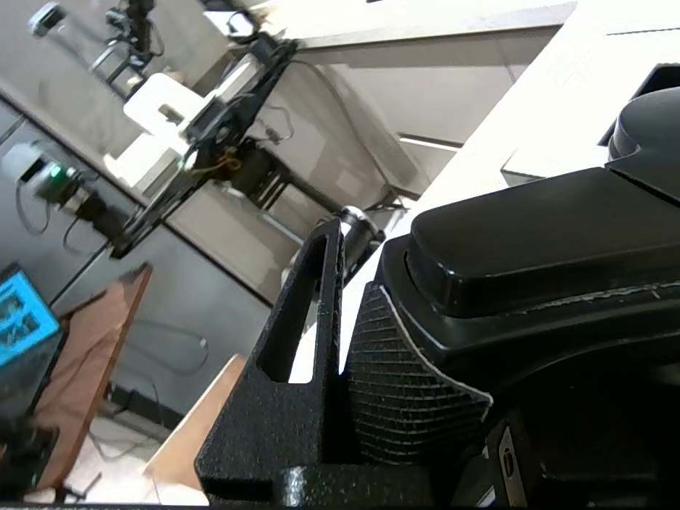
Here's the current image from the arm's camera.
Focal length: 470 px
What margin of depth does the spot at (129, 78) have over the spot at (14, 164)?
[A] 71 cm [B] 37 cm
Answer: B
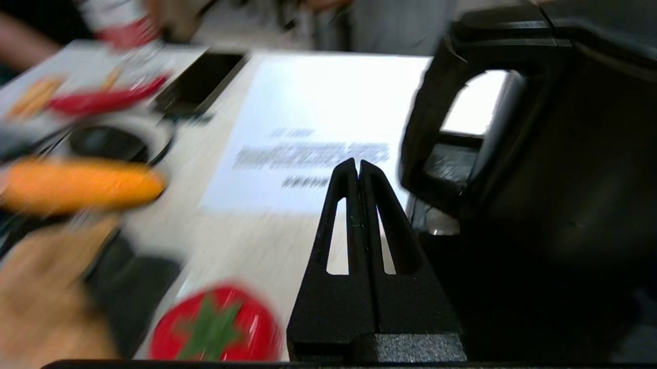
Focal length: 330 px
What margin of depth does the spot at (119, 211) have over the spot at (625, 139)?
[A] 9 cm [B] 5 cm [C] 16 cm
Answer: C
